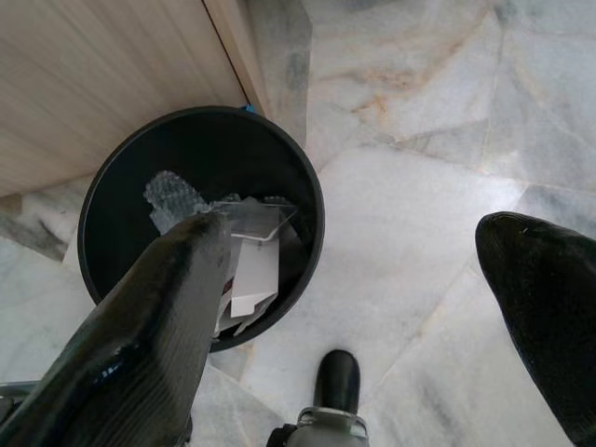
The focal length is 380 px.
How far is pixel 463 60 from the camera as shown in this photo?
0.75 meters

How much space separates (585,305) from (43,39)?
0.51 metres

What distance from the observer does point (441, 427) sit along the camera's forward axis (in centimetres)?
61.7

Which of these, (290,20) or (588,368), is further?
(290,20)

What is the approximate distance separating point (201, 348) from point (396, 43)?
831 millimetres

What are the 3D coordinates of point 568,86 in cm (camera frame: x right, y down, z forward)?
(53.0, -25.9, 71.7)

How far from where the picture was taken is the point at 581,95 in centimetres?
71.1

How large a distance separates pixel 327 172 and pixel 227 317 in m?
0.38

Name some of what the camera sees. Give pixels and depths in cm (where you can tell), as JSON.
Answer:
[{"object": "bin", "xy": [130, 210], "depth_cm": 52.0}, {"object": "clear plastic tray", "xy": [247, 215]}]

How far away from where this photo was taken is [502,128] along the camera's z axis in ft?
2.34

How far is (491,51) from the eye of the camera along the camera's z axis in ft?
2.45

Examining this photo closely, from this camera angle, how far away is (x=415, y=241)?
2.253 ft

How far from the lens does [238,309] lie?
1.475ft

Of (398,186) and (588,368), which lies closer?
(588,368)

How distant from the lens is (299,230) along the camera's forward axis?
0.60m

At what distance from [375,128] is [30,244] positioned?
0.75 metres

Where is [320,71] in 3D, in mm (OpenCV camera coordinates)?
(55, -310, 778)
